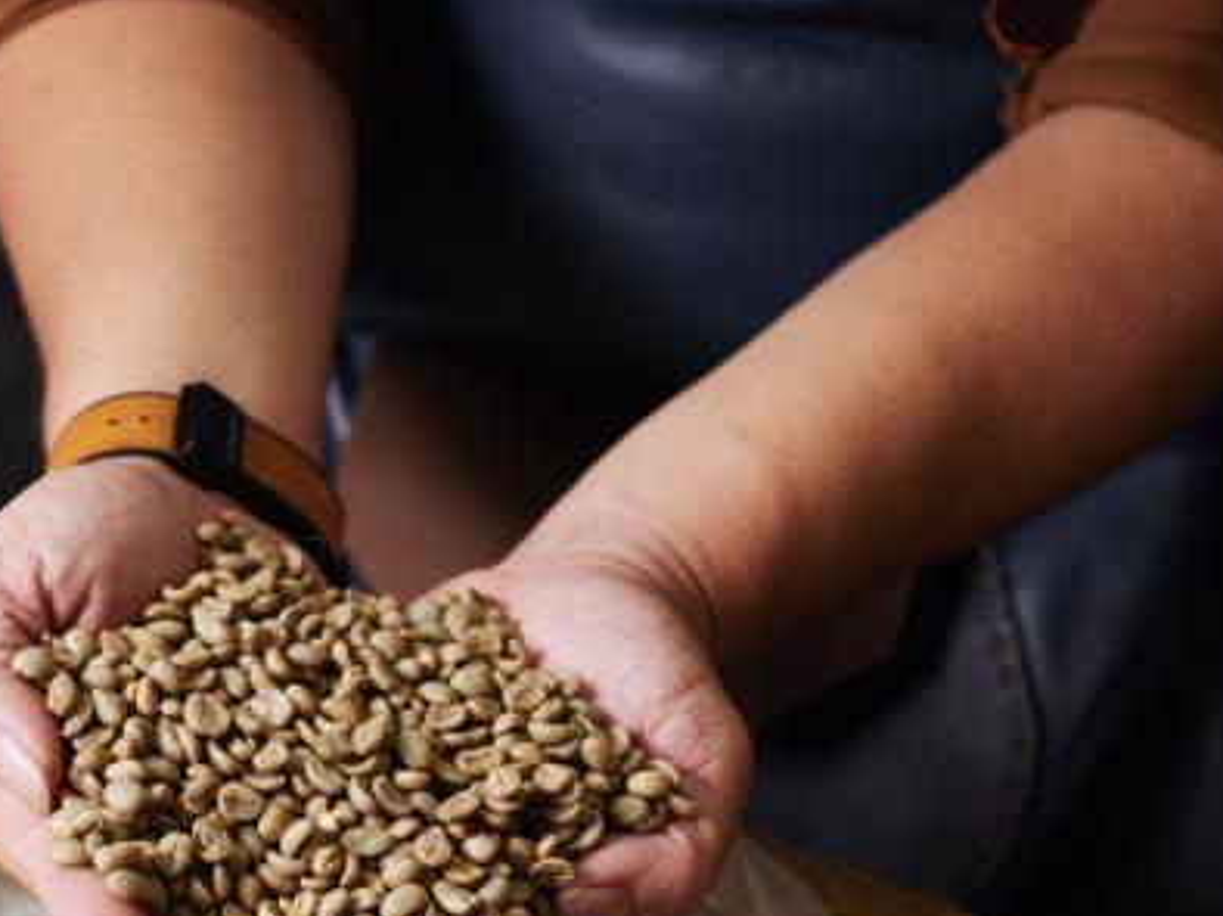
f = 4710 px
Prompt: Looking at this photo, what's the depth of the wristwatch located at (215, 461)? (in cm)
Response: 110.3 centimeters

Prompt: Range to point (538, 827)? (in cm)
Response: 101.2 centimeters

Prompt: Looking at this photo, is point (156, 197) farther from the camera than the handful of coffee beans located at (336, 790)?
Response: yes

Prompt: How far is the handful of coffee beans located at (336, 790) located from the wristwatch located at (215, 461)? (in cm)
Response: 12.1 centimeters

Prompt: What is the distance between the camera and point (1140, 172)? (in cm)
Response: 115.3 centimeters

